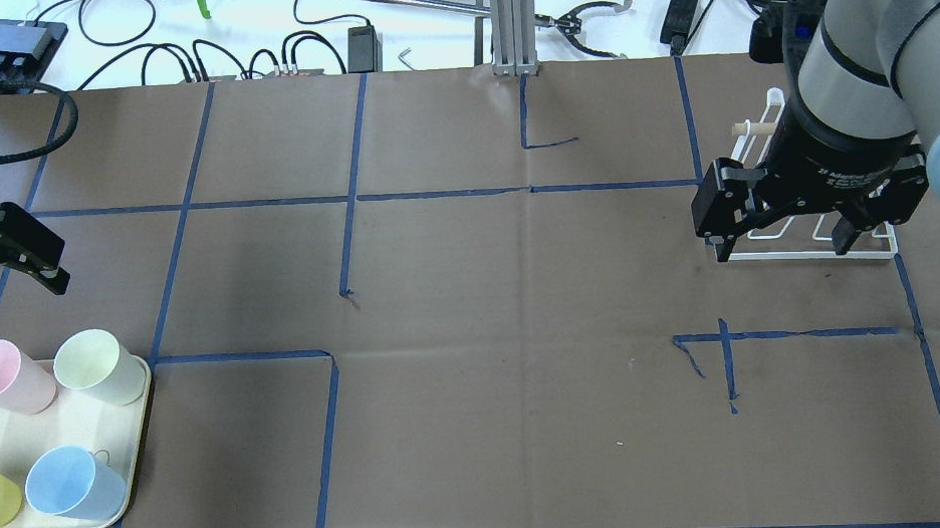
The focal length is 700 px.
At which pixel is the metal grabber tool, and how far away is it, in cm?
(569, 23), 121.0 cm
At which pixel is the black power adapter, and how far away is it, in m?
(364, 43), 1.216 m
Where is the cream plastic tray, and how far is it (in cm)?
(69, 466), 80.2 cm
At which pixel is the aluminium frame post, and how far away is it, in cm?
(514, 53), 103.3 cm
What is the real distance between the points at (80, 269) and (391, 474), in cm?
55.1
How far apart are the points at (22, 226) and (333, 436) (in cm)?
40.1
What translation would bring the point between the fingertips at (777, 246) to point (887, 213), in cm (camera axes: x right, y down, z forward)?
5.8, -1.5, -5.5
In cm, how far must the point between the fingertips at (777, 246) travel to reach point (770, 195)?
9.6
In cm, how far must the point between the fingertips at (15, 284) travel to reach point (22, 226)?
11.2
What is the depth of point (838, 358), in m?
0.857
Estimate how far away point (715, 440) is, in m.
0.822
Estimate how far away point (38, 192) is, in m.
1.036
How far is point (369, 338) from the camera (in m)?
0.902
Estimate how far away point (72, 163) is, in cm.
104.9
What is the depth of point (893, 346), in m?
0.859
